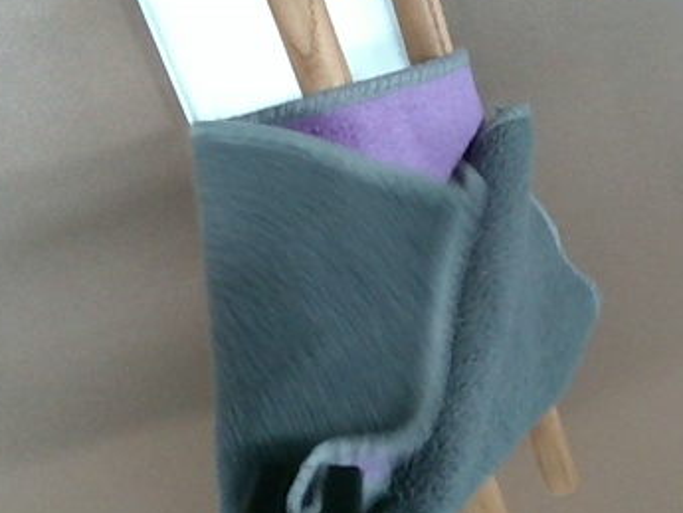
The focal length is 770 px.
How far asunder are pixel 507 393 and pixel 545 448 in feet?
0.323

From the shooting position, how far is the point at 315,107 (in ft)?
0.676

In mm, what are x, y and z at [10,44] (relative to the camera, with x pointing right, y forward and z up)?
(-131, 303, 84)

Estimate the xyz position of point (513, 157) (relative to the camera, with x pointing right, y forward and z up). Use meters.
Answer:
(0.052, 0.229, 0.030)

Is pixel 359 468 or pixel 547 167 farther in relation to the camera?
pixel 547 167

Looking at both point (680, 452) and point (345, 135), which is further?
point (680, 452)

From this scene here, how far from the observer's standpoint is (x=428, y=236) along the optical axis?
0.165 meters

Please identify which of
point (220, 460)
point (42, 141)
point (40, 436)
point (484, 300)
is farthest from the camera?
point (40, 436)

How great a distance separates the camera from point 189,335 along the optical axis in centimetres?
35.5

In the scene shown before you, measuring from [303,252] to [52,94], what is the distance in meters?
0.198

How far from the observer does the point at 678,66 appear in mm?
381

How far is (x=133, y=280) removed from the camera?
0.341 meters

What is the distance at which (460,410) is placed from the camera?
181mm

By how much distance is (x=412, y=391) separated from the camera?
0.159 meters

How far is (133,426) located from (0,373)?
6.3 centimetres

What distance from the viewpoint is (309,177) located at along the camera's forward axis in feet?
0.537

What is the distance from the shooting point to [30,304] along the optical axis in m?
0.333

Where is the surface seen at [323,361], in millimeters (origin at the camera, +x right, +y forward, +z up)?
(-4, 157, -21)

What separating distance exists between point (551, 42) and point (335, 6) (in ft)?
0.359

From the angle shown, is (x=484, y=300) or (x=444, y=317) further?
(x=484, y=300)

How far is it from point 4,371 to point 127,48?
0.150 meters

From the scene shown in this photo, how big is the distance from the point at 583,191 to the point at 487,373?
8.45 inches

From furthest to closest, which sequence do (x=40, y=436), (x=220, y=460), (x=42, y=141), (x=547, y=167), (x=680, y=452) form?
1. (x=680, y=452)
2. (x=547, y=167)
3. (x=40, y=436)
4. (x=42, y=141)
5. (x=220, y=460)
